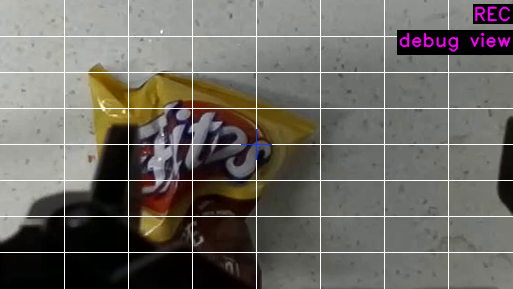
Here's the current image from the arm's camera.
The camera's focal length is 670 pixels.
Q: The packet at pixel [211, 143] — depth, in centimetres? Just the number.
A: 32.0
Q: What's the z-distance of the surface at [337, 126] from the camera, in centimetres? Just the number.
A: 37.2
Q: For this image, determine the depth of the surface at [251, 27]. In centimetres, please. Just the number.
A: 34.7
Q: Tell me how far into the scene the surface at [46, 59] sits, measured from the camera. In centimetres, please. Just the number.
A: 33.4
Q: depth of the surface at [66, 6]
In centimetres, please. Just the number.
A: 32.7
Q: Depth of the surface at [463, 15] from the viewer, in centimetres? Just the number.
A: 36.4
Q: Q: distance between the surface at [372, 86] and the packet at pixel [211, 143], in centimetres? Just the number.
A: 10.1
